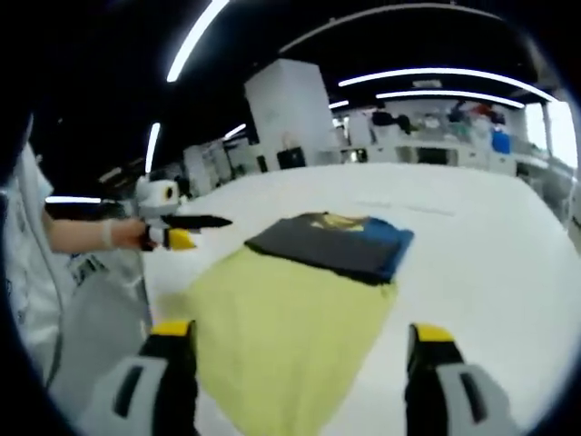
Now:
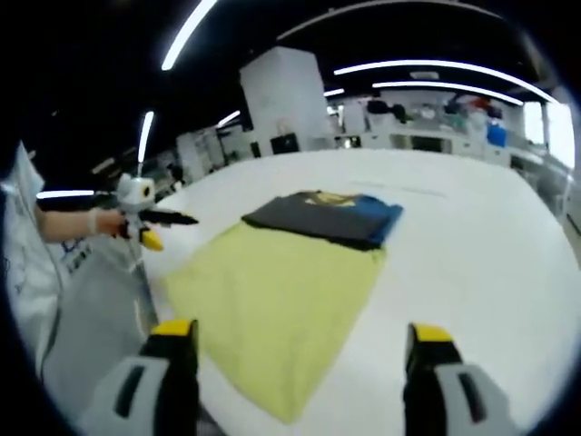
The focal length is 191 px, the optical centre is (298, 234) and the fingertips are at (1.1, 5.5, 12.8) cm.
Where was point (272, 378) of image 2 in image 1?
[273, 416]
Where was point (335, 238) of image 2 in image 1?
[343, 270]
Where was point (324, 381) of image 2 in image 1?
[328, 421]
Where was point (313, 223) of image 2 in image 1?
[320, 251]
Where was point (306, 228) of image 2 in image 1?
[312, 257]
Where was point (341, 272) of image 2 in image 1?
[349, 310]
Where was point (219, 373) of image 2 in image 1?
[217, 410]
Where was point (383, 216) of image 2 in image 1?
[393, 243]
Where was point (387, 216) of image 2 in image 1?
[397, 243]
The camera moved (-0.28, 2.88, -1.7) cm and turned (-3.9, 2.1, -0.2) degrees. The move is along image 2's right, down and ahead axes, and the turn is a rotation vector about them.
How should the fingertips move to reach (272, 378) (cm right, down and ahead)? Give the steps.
Match in image 1: (273, 416)
Lens distortion: too large to triangulate
Estimated depth ≈ 14.2 cm
Right of the camera ≈ -2.4 cm
Down from the camera ≈ 13.6 cm
Offset = (right, down, depth) − fingertips = (-2.4, 13.6, 14.2) − (1.1, 5.5, 12.8) = (-3.5, 8.1, 1.4) cm
Is that point where the fingertips would close? no
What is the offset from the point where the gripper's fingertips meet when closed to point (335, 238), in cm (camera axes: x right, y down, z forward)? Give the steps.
Match in image 1: (343, 270)
Lens distortion: small
Without the rotation = (343, 270) rotated by (3.9, -2.1, 0.2) degrees = (335, 257)
Shift in y = 257 − 238 = 19 px
Pixels from centre = 257 − 234 = 23 px
Depth = (focal length × move down − pixels from centre × move ahead) / shift = (191 × 2.88 − 23 × (-1.7)) / 19 = (550.08 − (-39.1)) / 19 = 589.18 / 19 = 31.0 cm
Right of the camera = (x − centre x) × depth / focal length = (335 − 298) × 31.0 / 191 = 6.0 cm
Down from the camera = (y − centre y) × depth / focal length = (238 − 234) × 31.0 / 191 = 0.6 cm
Offset = (right, down, depth) − fingertips = (6.0, 0.6, 31.0) − (1.1, 5.5, 12.8) = (4.9, -4.9, 18.2) cm
Is that point where the fingertips would close? no
